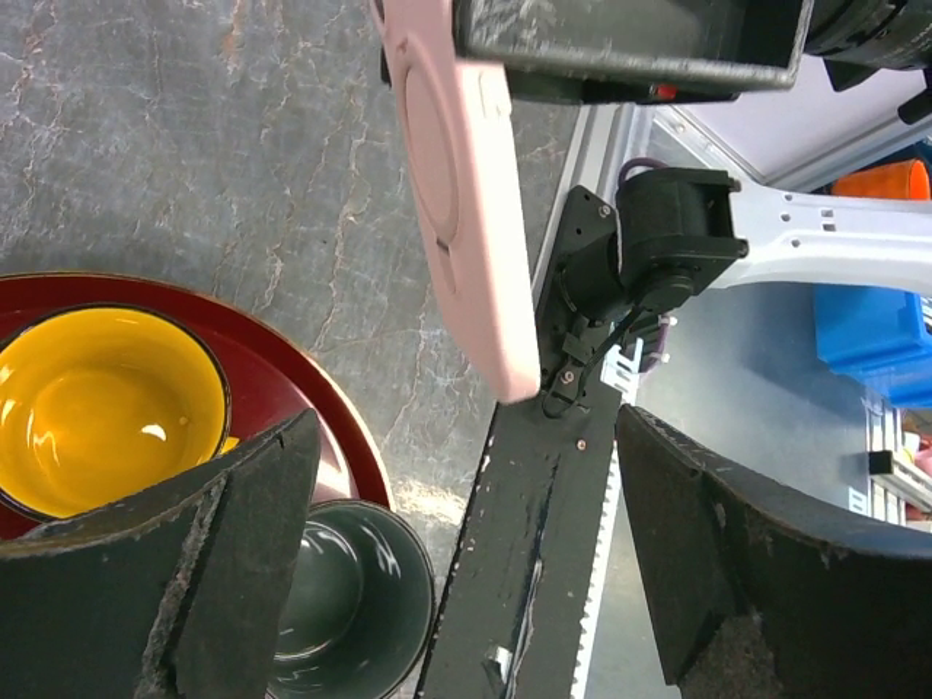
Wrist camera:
> Along the gripper's pointing direction, would the dark green cup located at (342, 597) lie beyond a 3.8 centimetres advance?
No.
> I need the distance from the fingertips to the black base rail located at (532, 554). In centimeters, please. Leave out the unit.
29.0
> What is the Euclidean distance from the gripper fingertips to the yellow bowl located at (102, 408) (centimeters)? Leave out the unit.
23.2
> Lateral shift needed to align the end effector with the dark green cup located at (342, 597) (centimeters)? Leave out the unit. Use signs: + is left.
7.3
